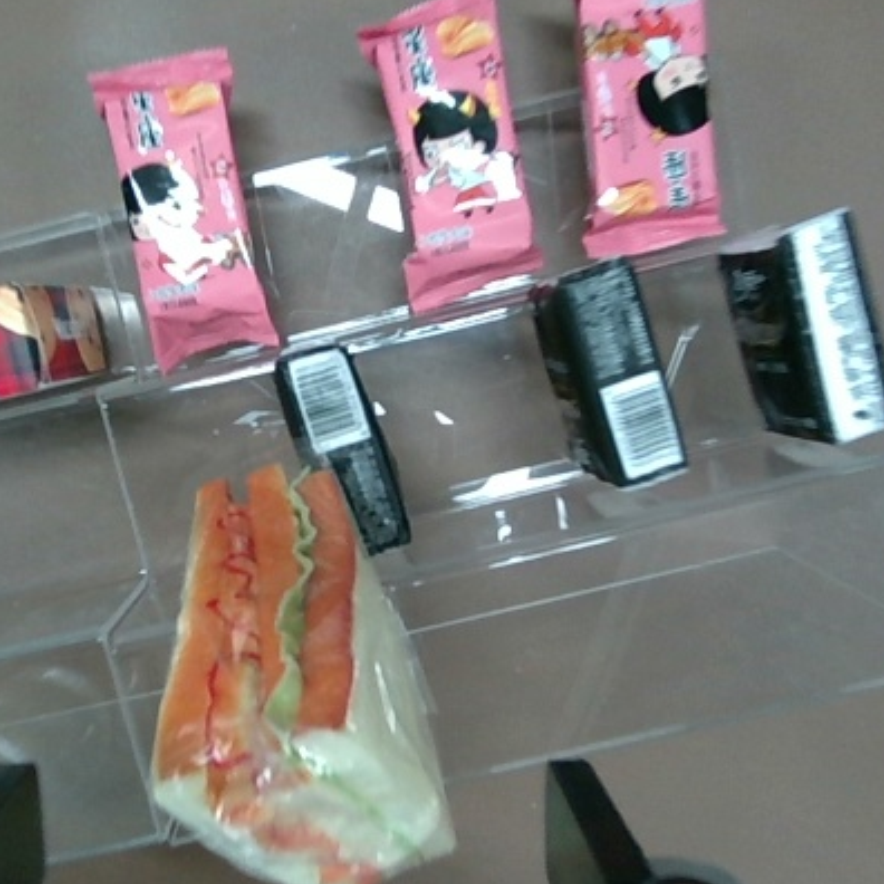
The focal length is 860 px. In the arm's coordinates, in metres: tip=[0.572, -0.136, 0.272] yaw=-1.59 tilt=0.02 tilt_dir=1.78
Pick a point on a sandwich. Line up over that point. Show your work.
Sandwich: pixel (282, 686)
Where the gripper would land: (313, 705)
Gap right in the image ~ -0.008 m
Gap up in the image ~ 0.001 m
Image right, in the arm's axes = (cos(yaw), sin(yaw)) = (cos(-1.59), sin(-1.59)) = (-0.019, -1.000)
Image up, in the arm's axes = (-sin(yaw), cos(yaw)) = (1.000, -0.019)
Move = gap right * image right + gap up * image up = -0.008 * (-0.019, -1.000) + 0.001 * (1.000, -0.019) = (0.001, 0.008) m
New position = tip + move = (0.572, -0.136) + (0.001, 0.008) = (0.573, -0.128) m
Length of the move = sqrt(0.001**2 + 0.008**2) = 0.008 m
Lined up before moving (within 0.02 m)? 0.008 < 0.02, so yes
